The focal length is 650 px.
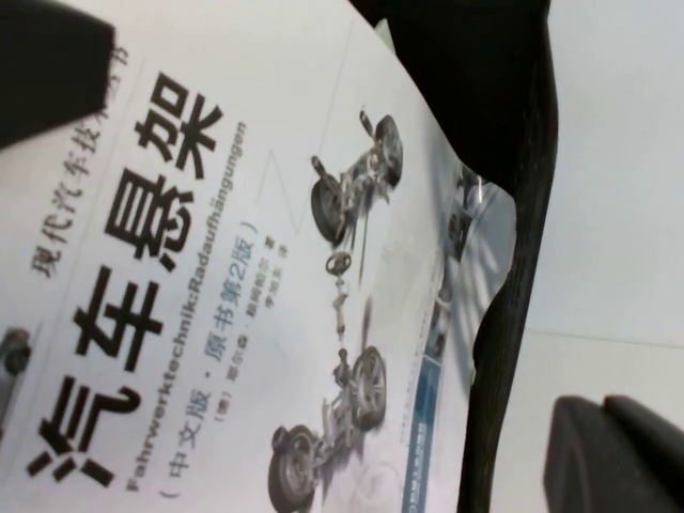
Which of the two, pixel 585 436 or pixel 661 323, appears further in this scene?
pixel 661 323

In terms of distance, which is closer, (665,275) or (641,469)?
(641,469)

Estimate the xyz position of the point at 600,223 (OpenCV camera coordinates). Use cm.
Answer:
(16.4, -3.0, 41.0)

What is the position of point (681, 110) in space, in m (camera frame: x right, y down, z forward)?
(0.200, -0.094, 0.383)

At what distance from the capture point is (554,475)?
0.382 feet

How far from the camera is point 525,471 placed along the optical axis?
42.5 cm

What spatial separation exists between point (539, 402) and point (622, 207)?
144 millimetres

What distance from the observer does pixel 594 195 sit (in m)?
0.406

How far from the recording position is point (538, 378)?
0.462 meters

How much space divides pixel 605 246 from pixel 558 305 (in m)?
0.060

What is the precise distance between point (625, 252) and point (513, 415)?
0.132 m

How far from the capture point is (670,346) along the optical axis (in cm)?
46.7

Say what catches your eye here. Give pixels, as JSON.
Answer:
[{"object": "stand wall", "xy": [522, 214]}]

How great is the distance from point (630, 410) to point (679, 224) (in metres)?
0.324

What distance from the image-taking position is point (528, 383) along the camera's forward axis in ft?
1.513

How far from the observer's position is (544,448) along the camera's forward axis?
0.433 meters

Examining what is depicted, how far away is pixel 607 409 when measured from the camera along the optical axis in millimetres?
109
